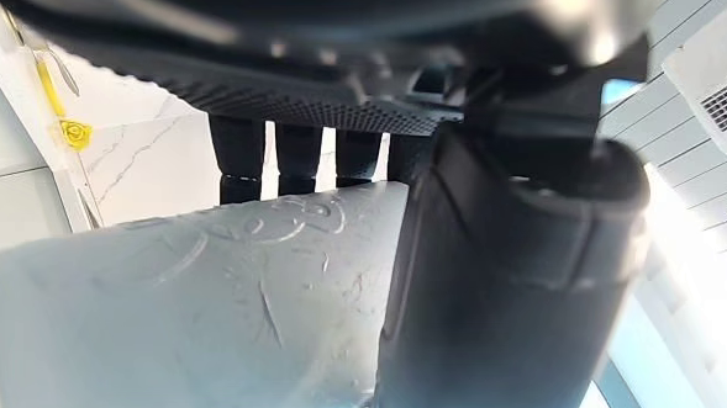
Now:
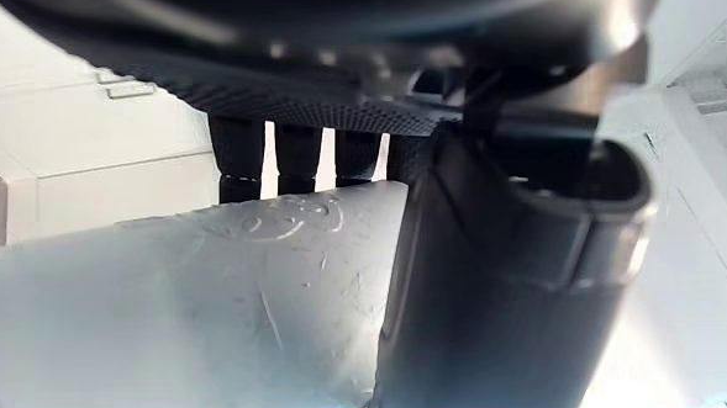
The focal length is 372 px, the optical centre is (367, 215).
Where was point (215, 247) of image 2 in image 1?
moved
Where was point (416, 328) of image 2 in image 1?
on the gripper
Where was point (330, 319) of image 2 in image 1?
moved
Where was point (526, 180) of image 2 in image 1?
on the gripper
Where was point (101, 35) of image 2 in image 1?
on the gripper
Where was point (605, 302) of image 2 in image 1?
on the gripper
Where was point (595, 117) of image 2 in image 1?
on the gripper
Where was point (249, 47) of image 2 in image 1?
on the gripper
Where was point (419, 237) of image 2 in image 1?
on the gripper
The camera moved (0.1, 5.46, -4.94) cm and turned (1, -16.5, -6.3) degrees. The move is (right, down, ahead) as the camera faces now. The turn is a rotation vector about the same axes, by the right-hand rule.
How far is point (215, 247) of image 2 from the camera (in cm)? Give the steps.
Match in image 1: it moved, so can't triangulate
Estimated depth: about 9.5 cm
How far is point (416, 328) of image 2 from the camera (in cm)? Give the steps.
Match in image 1: it moves with the camera, so can't triangulate
Estimated depth: about 6.3 cm
